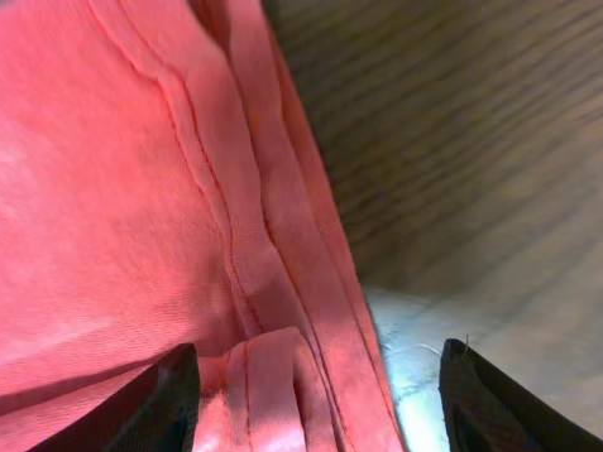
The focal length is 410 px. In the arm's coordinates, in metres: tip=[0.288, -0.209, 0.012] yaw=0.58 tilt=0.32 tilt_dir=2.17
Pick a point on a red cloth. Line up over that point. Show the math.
Red cloth: at (130, 231)
Going straight down, the gripper lands at: (316, 342)
Offset right in the picture ~ -0.052 m
Offset up in the picture ~ 0.030 m
Picture right, in the arm's axes = (cos(yaw), sin(yaw)) = (cos(0.58), sin(0.58)) = (0.836, 0.548)
Picture up, in the arm's axes = (-sin(yaw), cos(yaw)) = (-0.548, 0.836)
Move = offset right * picture right + offset up * picture up = -0.052 * (0.836, 0.548) + 0.030 * (-0.548, 0.836) = (-0.060, -0.003) m
New position = tip + move = (0.288, -0.209) + (-0.060, -0.003) = (0.228, -0.212) m
Length of the move = sqrt((-0.060)**2 + (-0.003)**2) = 0.060 m
Lined up to begin with (within 0.02 m)? 0.060 >= 0.02, so no
